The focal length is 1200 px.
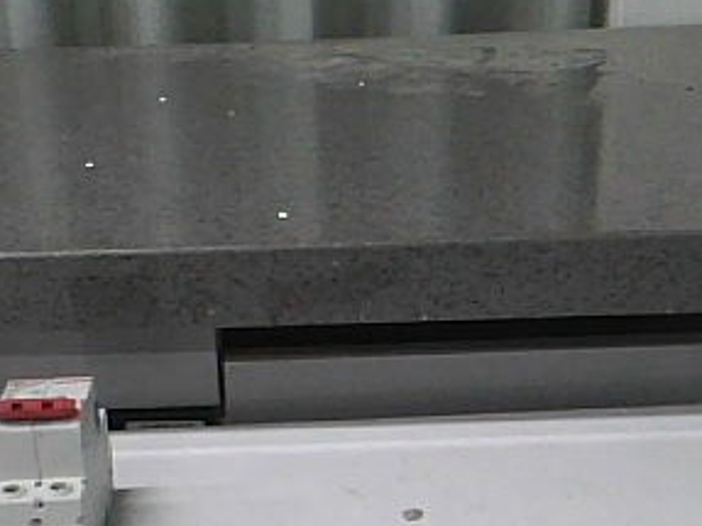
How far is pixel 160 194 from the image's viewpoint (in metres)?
0.631

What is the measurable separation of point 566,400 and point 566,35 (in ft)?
1.849

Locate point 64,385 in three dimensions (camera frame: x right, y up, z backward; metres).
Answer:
(-0.115, -0.049, -0.479)

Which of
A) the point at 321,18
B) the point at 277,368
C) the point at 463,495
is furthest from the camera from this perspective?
the point at 321,18

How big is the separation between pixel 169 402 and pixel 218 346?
0.038 meters

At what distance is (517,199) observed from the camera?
613 mm

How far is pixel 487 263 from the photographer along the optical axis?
0.554 meters

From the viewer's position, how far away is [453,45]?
106.4 centimetres

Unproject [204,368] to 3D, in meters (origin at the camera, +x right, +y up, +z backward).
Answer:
(-0.072, -0.051, -0.583)

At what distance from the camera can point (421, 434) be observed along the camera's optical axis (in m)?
0.580

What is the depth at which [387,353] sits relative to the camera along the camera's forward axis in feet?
1.935

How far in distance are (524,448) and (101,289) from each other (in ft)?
0.690

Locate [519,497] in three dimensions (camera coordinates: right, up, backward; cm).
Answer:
(7.4, -10.2, -52.3)

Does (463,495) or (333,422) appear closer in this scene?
(463,495)

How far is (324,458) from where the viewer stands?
0.558 metres

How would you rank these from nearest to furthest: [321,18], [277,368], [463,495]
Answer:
[463,495] → [277,368] → [321,18]

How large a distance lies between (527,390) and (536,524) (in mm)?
109

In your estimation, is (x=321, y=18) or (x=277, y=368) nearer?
(x=277, y=368)

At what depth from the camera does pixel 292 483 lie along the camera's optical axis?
21.11 inches

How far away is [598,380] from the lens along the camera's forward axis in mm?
599

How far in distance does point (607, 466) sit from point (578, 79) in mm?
420

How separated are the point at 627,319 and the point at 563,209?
0.063 metres

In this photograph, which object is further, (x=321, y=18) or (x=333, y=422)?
(x=321, y=18)
